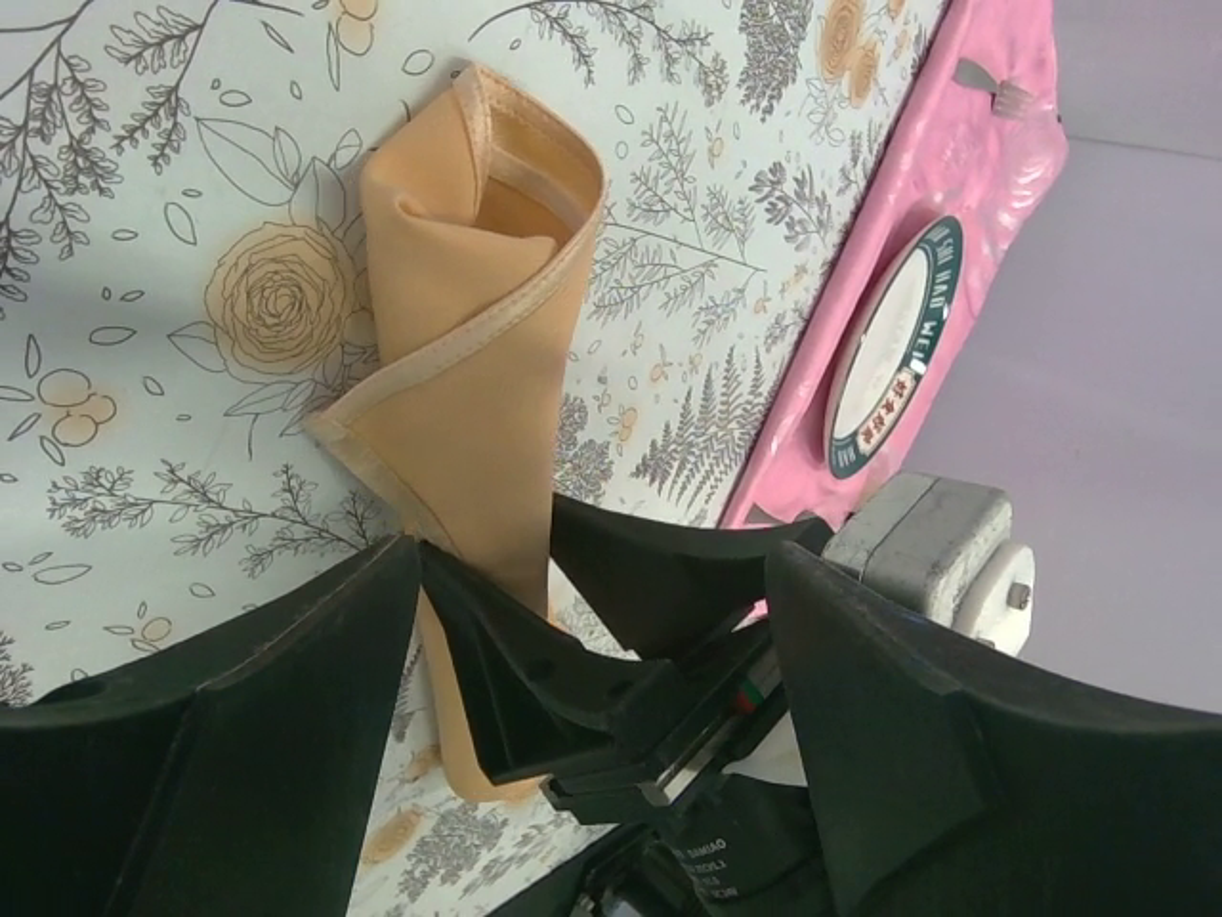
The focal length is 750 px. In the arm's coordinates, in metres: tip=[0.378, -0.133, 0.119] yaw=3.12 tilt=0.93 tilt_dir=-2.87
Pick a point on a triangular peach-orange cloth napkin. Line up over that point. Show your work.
Triangular peach-orange cloth napkin: pixel (482, 199)
Spot straight below the gripper: (298, 393)
Error right in the image ≈ 0.059 m
Error up in the image ≈ 0.038 m
Image right, in the arm's axes = (cos(yaw), sin(yaw)) = (cos(3.12), sin(3.12)) = (-1.000, 0.022)
Image up, in the arm's axes = (-sin(yaw), cos(yaw)) = (-0.022, -1.000)
Move = error right * image right + error up * image up = 0.059 * (-1.000, 0.022) + 0.038 * (-0.022, -1.000) = (-0.060, -0.037) m
Goal = tip + move = (0.378, -0.133) + (-0.060, -0.037) = (0.318, -0.170) m
Distance to move = sqrt((-0.060)^2 + (-0.037)^2) = 0.070 m
Lined up already (within 0.02 m)? 0.070 >= 0.02, so no
